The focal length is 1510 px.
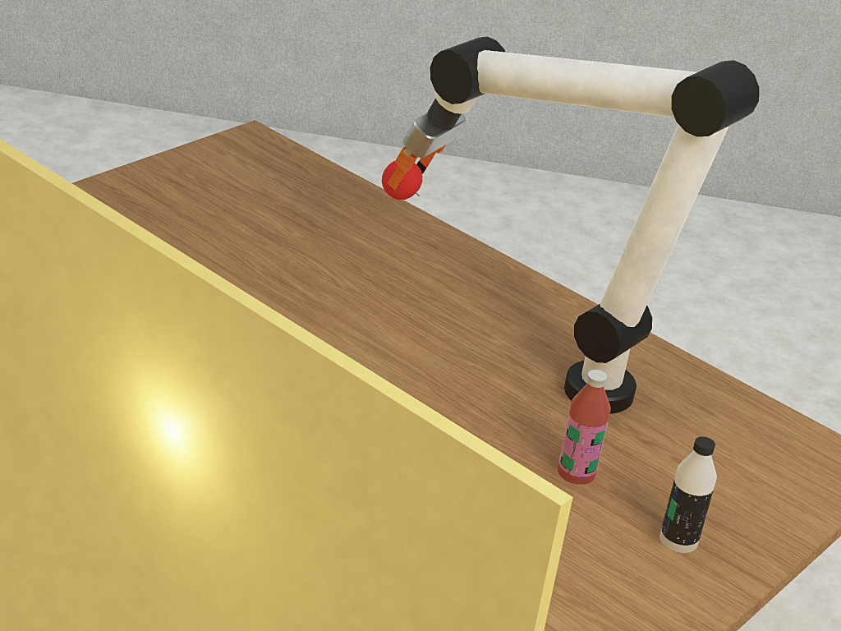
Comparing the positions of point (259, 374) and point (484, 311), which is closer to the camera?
point (259, 374)

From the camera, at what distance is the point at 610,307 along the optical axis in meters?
2.50

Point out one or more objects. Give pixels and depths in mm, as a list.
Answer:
- bottle [690,499]: 2244 mm

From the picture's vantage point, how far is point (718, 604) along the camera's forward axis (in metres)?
2.21

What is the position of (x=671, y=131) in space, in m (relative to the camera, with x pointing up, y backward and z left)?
(0.564, -4.611, -0.768)

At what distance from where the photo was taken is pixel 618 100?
2.34 metres

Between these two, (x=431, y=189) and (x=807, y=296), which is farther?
(x=431, y=189)

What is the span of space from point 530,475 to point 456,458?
0.09 m

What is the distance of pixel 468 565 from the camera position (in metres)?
1.62

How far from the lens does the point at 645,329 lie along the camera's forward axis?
2.55 m

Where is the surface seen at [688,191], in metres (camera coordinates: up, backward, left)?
(0.192, -2.331, -0.415)

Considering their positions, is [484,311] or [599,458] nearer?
[599,458]

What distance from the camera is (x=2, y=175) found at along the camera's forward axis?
78.55 inches

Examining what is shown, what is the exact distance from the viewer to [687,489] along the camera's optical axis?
2238 millimetres

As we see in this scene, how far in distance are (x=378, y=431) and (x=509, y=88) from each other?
97.9 centimetres

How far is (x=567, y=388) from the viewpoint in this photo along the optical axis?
2.61m

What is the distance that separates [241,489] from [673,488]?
2.374ft

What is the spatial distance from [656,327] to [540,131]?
0.91 metres
